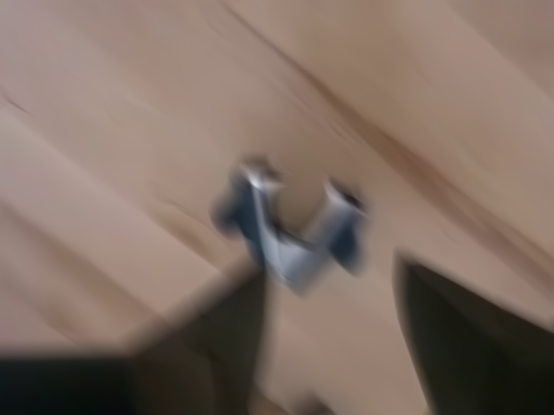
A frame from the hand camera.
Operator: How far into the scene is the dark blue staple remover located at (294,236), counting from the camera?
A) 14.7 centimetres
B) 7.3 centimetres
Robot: A
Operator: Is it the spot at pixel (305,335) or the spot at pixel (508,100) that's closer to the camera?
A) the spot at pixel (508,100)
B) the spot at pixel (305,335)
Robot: A
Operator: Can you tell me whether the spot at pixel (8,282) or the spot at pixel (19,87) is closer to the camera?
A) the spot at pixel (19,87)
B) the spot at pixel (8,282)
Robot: A
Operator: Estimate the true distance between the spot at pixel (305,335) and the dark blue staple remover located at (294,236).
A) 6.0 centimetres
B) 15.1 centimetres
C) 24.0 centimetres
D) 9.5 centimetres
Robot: A
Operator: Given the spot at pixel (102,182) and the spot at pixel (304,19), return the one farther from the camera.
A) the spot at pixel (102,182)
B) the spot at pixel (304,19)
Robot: A
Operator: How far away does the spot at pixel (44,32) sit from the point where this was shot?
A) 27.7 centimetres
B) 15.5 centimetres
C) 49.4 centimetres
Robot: B
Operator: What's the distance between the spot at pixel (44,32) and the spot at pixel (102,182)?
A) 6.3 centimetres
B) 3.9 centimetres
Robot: A
